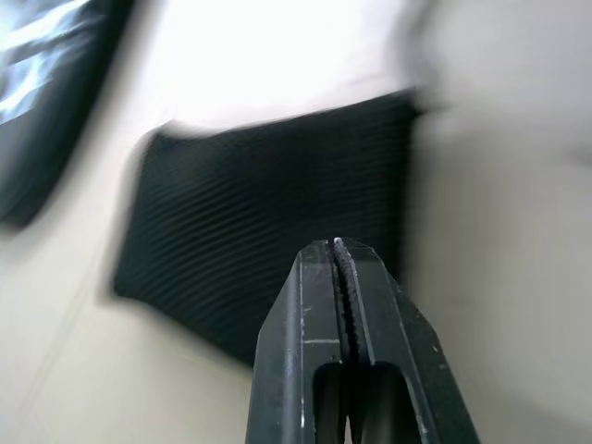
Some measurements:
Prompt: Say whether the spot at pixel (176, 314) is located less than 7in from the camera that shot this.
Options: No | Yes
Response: Yes

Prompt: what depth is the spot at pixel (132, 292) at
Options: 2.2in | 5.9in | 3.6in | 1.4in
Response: 5.9in

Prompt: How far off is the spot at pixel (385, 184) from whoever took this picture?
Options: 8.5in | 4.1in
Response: 4.1in

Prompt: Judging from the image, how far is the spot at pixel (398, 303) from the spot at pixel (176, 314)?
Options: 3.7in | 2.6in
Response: 3.7in

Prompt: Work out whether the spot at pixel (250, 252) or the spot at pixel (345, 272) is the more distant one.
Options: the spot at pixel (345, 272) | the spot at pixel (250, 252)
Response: the spot at pixel (250, 252)

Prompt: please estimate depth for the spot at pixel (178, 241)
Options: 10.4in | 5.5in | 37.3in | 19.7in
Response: 5.5in

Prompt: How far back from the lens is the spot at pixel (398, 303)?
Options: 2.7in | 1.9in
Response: 2.7in

